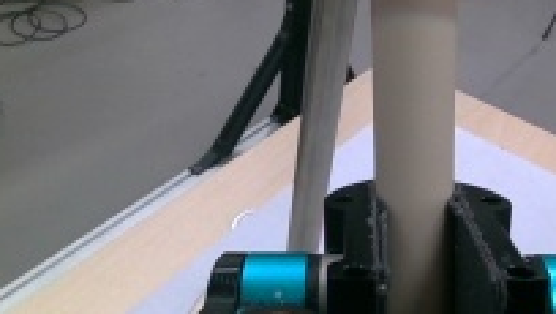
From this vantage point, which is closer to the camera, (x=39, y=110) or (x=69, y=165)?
(x=69, y=165)

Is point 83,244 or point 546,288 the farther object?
point 83,244

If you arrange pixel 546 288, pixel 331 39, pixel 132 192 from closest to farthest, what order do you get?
pixel 546 288
pixel 331 39
pixel 132 192

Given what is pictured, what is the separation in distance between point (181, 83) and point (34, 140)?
446 mm

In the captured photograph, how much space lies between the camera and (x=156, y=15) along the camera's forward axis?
2.124 meters

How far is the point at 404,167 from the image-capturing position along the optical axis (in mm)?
94

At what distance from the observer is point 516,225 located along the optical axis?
0.517 metres

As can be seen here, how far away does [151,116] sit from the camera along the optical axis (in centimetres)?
168.4

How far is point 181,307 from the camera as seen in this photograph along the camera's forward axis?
42.9 cm

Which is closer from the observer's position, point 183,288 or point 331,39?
point 331,39

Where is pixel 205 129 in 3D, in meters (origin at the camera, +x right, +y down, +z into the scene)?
(-0.189, -0.070, 1.664)

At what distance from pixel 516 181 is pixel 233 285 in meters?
0.543

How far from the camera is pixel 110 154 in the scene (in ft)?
5.082

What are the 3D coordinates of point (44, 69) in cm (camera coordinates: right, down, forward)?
(-65.5, -24.3, 181.1)

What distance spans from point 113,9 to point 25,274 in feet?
3.763

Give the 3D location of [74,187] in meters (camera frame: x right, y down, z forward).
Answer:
(-0.465, 0.074, 1.447)

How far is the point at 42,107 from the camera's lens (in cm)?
166.8

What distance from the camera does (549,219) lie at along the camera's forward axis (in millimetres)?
525

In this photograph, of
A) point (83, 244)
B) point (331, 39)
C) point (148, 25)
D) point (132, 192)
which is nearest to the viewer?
point (331, 39)

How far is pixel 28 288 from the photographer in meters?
1.209

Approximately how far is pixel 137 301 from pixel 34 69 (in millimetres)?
1530

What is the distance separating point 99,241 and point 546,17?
2.096 metres

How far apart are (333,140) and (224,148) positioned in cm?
125.5
